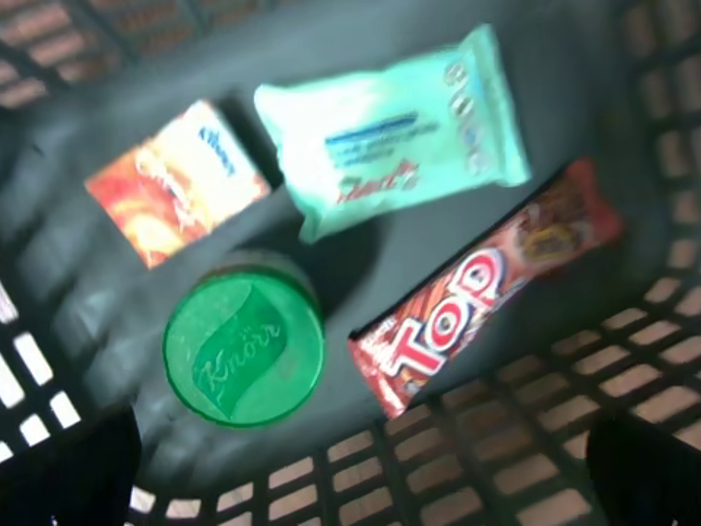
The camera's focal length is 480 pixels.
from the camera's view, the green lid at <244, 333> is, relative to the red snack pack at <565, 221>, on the left.
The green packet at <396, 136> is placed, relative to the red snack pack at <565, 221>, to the left in this shot.
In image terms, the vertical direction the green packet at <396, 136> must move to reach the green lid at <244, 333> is down.
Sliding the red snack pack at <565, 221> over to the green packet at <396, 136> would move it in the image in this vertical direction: up.
